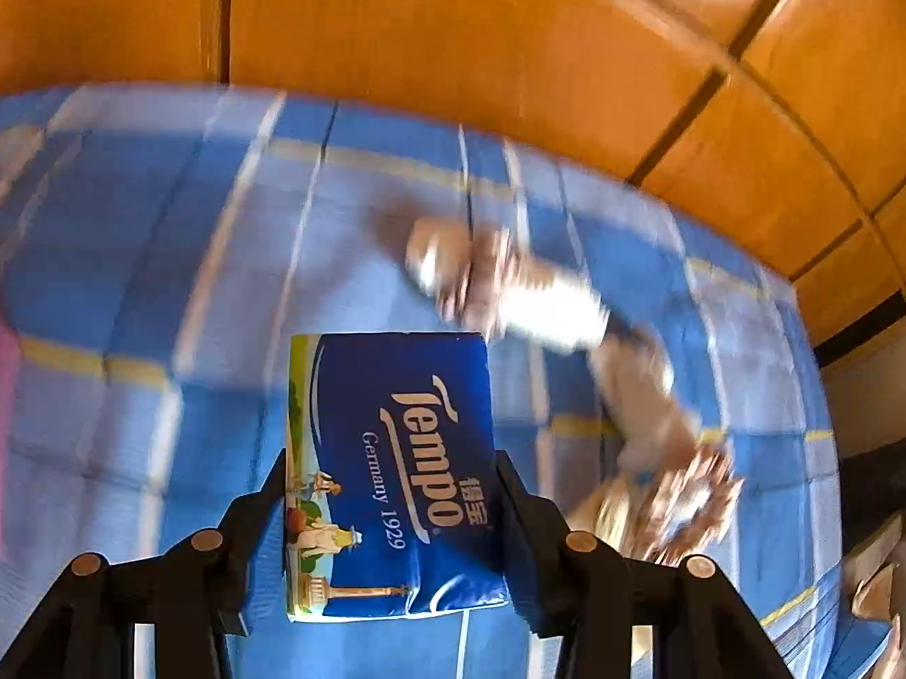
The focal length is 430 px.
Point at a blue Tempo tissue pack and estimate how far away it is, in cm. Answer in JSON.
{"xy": [395, 471], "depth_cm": 9.5}
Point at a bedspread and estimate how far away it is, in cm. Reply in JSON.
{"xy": [126, 278], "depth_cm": 18.3}
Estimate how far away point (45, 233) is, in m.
0.18
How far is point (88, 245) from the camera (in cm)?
18.4
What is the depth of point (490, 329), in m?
0.20
